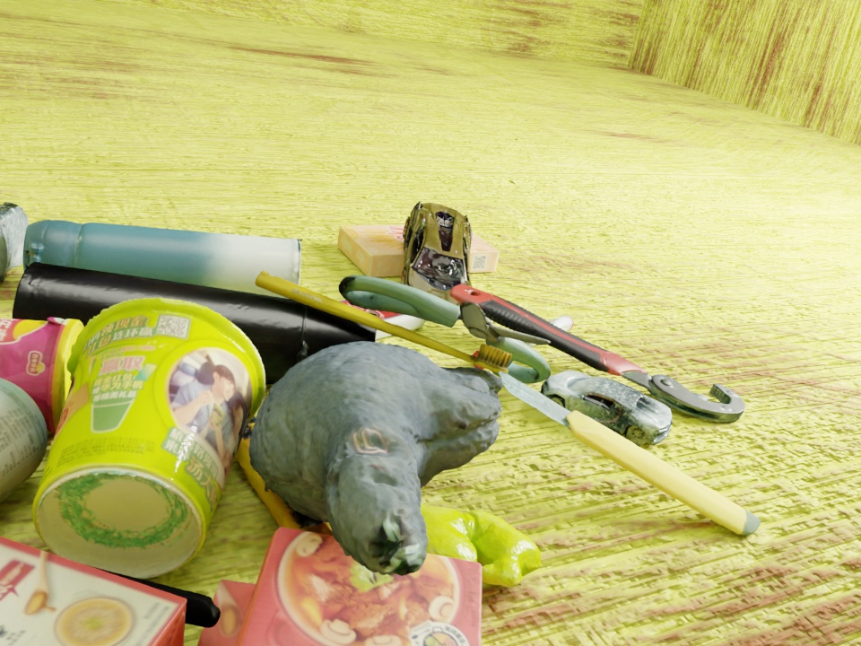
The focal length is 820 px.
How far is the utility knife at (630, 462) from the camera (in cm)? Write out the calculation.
Opposite edges: (500, 377), (755, 530)
Real size parallel to the image plane: about 19.9 cm
Apparent size = sqrt((755 - 500)^2 + (530 - 377)^2) = 297 px
Distance = focal length * real size / apparent size = 820 * 19.9 / 297 = 54.9 cm
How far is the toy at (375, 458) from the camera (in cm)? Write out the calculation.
Opposite edges: (477, 369), (362, 565)
Real size parallel to the image plane: about 13.0 cm
Apparent size = sqrt((477 - 362)^2 + (565 - 369)^2) = 227 px
Distance = focal length * real size / apparent size = 820 * 13.0 / 227 = 47.0 cm
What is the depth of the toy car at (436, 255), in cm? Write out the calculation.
Opposite edges: (437, 204), (437, 295)
Real size parallel to the image plane: about 9.1 cm
Apparent size = 295 - 204 = 91 px
Distance = focal length * real size / apparent size = 820 * 9.1 / 91 = 82.0 cm
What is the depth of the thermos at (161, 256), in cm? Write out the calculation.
Opposite edges: (23, 245), (300, 268)
Real size parallel to the image plane: about 23.3 cm
Apparent size = sqrt((300 - 23)^2 + (268 - 245)^2) = 278 px
Distance = focal length * real size / apparent size = 820 * 23.3 / 278 = 68.7 cm
